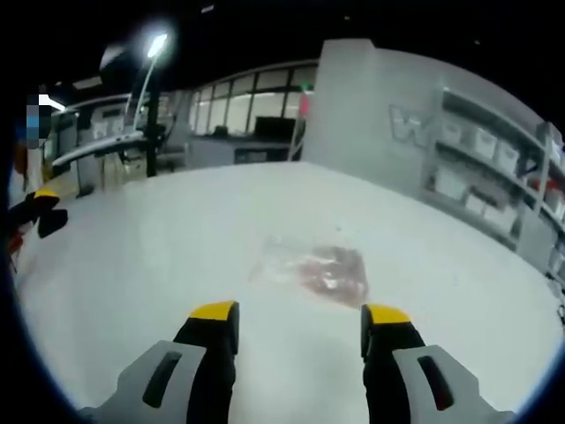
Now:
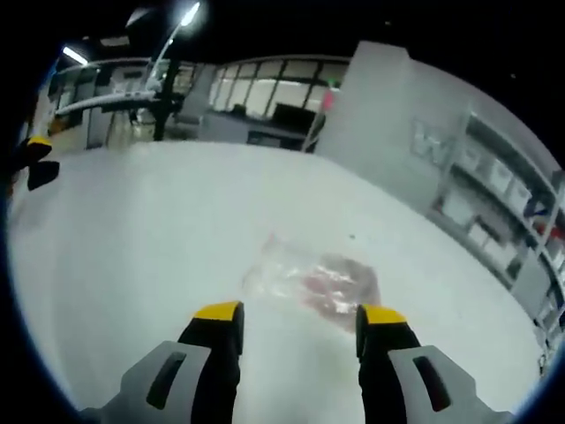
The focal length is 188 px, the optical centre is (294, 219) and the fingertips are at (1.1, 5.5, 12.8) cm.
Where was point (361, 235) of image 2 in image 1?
[348, 224]
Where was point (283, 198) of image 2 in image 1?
[275, 207]
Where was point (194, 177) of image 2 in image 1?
[194, 204]
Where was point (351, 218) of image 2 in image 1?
[338, 211]
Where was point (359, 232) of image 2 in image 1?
[346, 222]
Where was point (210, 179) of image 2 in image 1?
[208, 203]
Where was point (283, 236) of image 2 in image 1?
[278, 235]
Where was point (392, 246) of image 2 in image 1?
[379, 230]
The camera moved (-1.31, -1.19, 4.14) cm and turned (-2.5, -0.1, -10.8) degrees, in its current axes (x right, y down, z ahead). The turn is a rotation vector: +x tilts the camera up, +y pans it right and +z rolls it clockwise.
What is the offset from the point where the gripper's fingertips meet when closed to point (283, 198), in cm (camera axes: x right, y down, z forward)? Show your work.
Match in image 1: (275, 207)
Lens distortion: small
Corrected for the turn = (275, 207) rotated by (2.5, 0.1, 10.8) degrees = (279, 195)
Parallax in x = 279 - 283 = -4 px, too small to triangulate
Depth: about 32.7 cm
Right of the camera = (x - centre x) * depth / focal length = (283 - 294) * 32.7 / 188 = -1.9 cm
Down from the camera = (y - centre y) * depth / focal length = (198 - 219) * 32.7 / 188 = -3.7 cm
From the fingertips = (right, down, depth) - fingertips = (-1.9, -3.7, 32.7) - (1.1, 5.5, 12.8) = (-3.0, -9.2, 19.9) cm
Between the fingers? no
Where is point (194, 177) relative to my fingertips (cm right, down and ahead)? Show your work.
Match in image 1: (194, 204)
Lens distortion: too large to triangulate
Depth: about 27.9 cm
Right of the camera: about -16.7 cm
Down from the camera: about -7.0 cm
From the fingertips = (right, down, depth) - fingertips = (-16.7, -7.0, 27.9) - (1.1, 5.5, 12.8) = (-17.8, -12.5, 15.1) cm
Between the fingers? no
